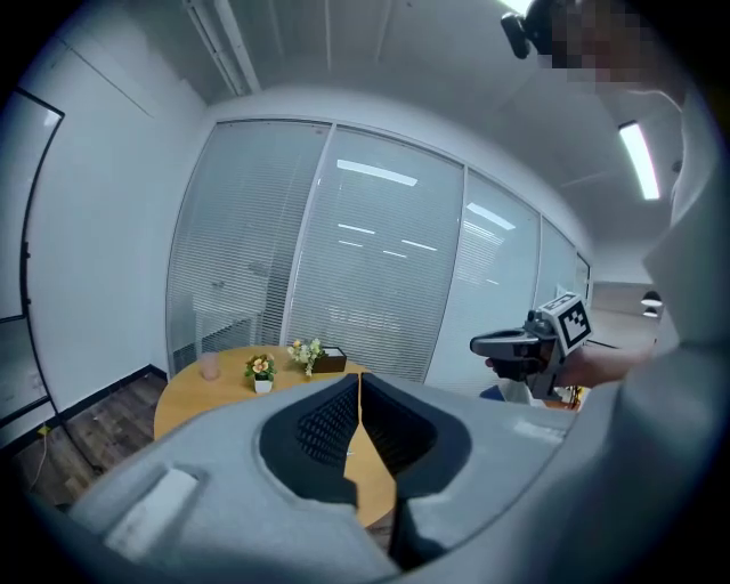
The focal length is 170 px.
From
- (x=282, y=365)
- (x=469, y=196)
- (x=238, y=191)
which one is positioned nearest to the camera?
(x=282, y=365)

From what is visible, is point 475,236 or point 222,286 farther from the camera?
point 475,236

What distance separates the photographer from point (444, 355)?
1.281m

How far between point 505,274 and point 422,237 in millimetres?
926

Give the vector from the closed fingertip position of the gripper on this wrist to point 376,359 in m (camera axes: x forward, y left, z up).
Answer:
(1.113, -0.092, -0.452)

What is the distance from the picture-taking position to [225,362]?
68.6 cm

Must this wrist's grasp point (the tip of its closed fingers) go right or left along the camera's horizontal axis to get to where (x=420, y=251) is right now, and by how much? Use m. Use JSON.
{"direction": "right", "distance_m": 0.411}

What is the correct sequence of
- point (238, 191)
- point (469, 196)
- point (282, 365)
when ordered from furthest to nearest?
point (469, 196)
point (238, 191)
point (282, 365)

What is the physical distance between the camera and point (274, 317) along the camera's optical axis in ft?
3.677

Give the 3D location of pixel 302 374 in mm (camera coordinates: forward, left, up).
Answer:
(808, 311, -427)

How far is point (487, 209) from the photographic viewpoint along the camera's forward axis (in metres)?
1.283

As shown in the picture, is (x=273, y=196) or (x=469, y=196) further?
(x=469, y=196)

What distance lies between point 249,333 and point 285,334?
29.8cm

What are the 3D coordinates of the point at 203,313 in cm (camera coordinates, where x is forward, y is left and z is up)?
(106.2, 125.4, -16.8)

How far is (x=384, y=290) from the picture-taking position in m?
1.200

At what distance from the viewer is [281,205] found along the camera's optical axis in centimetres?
107.8

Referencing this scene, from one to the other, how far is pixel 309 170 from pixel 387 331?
1311mm

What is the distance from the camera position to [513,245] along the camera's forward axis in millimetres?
1340

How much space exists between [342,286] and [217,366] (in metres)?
0.843

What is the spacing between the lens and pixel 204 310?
106.2 centimetres

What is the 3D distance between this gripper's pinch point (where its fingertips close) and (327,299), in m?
1.075

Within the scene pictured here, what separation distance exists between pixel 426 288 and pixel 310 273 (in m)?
0.833

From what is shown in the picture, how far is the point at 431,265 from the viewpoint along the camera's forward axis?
123.3 cm

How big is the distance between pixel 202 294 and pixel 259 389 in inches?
40.47

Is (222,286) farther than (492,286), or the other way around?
(492,286)

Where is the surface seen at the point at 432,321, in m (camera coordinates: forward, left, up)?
(1.261, -0.533, -0.226)

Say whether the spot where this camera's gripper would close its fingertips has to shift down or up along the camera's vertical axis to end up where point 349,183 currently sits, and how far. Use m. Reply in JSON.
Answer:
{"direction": "up", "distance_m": 0.841}
